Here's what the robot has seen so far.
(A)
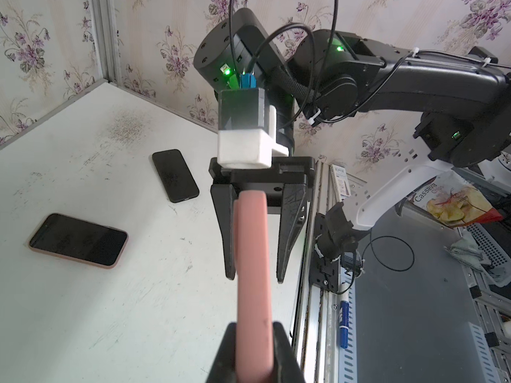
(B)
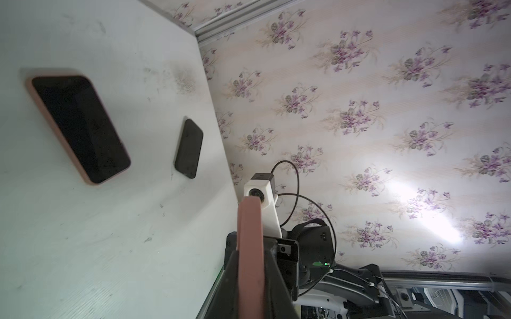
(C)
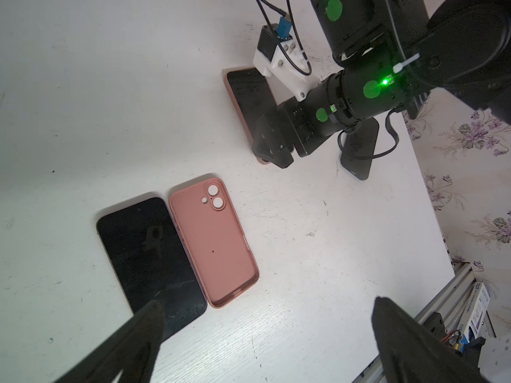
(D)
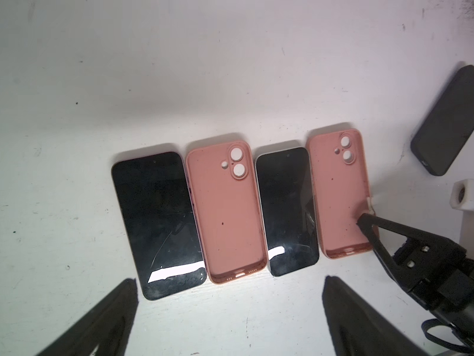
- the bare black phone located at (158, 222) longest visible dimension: 15 centimeters
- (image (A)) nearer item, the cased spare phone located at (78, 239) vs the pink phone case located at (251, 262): the pink phone case
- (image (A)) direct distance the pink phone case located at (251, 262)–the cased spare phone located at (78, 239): 52 centimeters
